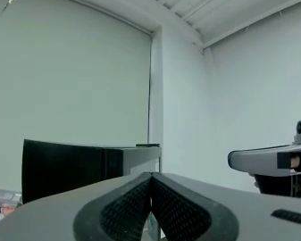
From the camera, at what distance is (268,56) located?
1361mm

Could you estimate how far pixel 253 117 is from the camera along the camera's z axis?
153.4cm

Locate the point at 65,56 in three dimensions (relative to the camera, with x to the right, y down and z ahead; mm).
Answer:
(-788, -583, 1031)

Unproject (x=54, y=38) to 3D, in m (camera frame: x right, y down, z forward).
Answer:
(-0.906, -0.748, 0.965)

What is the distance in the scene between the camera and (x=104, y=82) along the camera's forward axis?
49.58 inches

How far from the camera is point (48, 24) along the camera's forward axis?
0.916m

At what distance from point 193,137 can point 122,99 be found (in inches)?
37.52

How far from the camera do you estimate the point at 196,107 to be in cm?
171.9

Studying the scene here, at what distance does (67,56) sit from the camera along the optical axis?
1.040 meters

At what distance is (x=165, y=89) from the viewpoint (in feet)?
4.710

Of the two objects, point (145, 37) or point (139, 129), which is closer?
point (139, 129)

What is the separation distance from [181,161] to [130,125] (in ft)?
2.206

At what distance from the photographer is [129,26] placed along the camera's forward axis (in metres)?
1.514

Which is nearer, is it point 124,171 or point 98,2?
point 124,171

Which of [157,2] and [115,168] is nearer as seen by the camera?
[115,168]

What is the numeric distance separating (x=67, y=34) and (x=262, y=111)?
2425 mm

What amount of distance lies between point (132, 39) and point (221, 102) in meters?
1.559

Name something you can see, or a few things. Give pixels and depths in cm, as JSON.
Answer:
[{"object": "fridge", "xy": [78, 166], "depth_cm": 28.4}]
